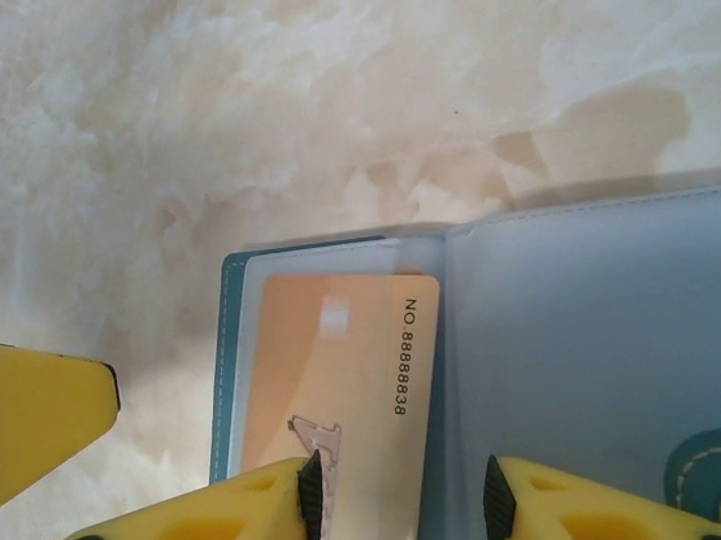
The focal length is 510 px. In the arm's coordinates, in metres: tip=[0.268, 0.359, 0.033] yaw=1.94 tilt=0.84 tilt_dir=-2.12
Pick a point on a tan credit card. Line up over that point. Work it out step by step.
Tan credit card: pixel (341, 387)
Spot straight below the gripper: (443, 471)
Error right in the image ≈ -0.023 m
Error up in the image ≈ 0.018 m
Image right, in the arm's axes = (cos(yaw), sin(yaw)) = (cos(1.94), sin(1.94)) = (-0.361, 0.933)
Image up, in the arm's axes = (-sin(yaw), cos(yaw)) = (-0.933, -0.361)
Move = error right × image right + error up × image up = -0.023 × (-0.361, 0.933) + 0.018 × (-0.933, -0.361) = (-0.008, -0.028) m
Goal = tip + move = (0.268, 0.359) + (-0.008, -0.028) = (0.260, 0.331) m
Distance to move = √((-0.008)² + (-0.028)²) = 0.029 m
Lined up already (within 0.02 m)? 0.029 ≥ 0.02, so no
